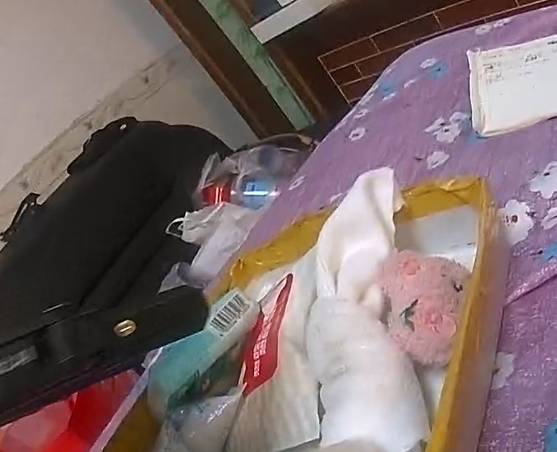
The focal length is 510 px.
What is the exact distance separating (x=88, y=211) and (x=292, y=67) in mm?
721

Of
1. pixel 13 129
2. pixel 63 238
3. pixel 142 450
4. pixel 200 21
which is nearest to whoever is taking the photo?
pixel 142 450

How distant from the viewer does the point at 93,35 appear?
160.7cm

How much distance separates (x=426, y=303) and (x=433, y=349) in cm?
2.0

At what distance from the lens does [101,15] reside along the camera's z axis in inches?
64.40

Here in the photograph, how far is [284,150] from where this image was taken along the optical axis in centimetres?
126.3

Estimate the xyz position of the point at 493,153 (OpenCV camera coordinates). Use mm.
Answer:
(154, -59, 347)

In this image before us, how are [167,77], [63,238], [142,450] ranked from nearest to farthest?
[142,450]
[63,238]
[167,77]

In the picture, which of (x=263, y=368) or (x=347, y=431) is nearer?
(x=347, y=431)

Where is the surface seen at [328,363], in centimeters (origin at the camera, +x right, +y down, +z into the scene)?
(2.1, 5.7, 20.6)

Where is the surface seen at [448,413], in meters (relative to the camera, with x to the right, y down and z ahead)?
(0.053, 0.056, 0.141)

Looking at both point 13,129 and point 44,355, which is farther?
point 13,129

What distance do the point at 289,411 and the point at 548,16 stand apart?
1.762 feet

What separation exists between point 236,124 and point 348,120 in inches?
53.99

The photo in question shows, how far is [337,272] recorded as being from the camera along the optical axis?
0.795ft

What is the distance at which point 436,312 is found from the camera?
20.4 centimetres

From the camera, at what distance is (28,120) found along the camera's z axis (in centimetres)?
140.6

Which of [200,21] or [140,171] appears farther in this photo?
[200,21]

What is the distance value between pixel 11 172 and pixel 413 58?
1.18 meters

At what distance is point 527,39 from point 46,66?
144.5cm

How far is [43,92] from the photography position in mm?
1453

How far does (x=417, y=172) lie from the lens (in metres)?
0.38

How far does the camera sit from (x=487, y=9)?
3.373ft
